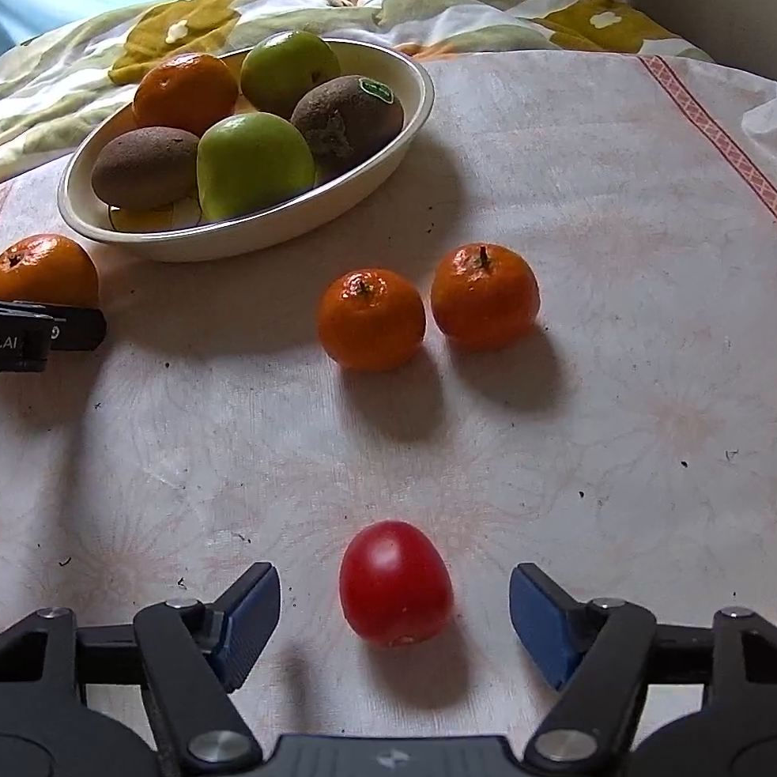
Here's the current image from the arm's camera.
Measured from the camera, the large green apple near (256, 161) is 0.21 meters away.
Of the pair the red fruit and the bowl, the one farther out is the bowl.
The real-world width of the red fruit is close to 0.03 meters.
